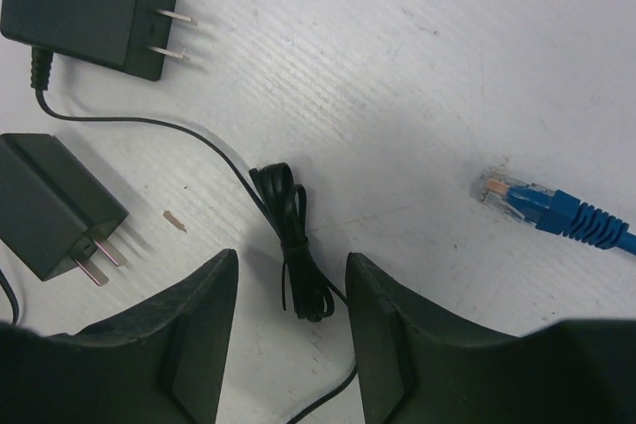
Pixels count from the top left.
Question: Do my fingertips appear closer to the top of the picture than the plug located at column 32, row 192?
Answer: no

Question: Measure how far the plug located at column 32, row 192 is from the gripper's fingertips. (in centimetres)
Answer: 10.0cm

